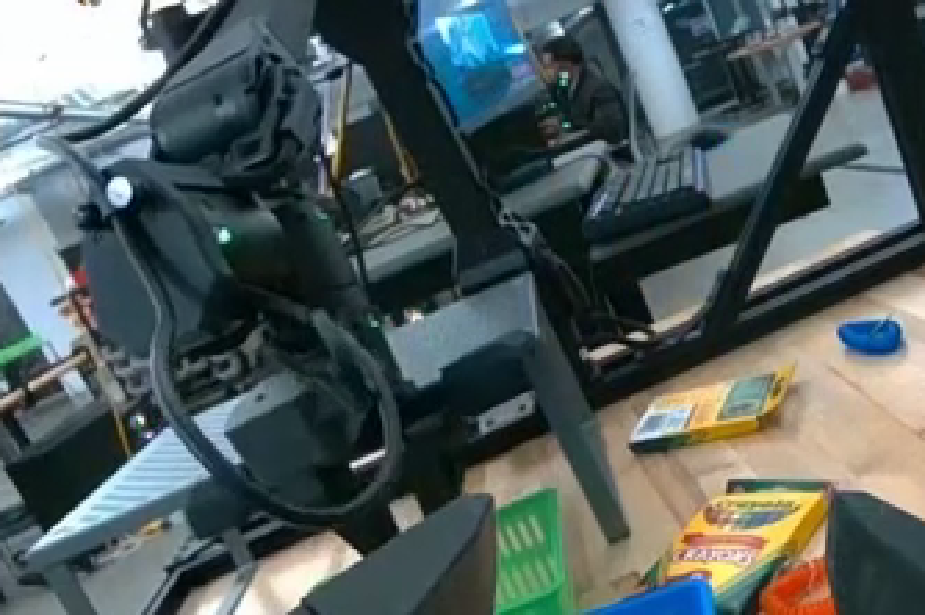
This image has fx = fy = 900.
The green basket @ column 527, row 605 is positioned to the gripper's left.
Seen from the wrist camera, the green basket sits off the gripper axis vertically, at 18.4 cm down.
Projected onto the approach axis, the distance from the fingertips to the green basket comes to 24.9 cm.
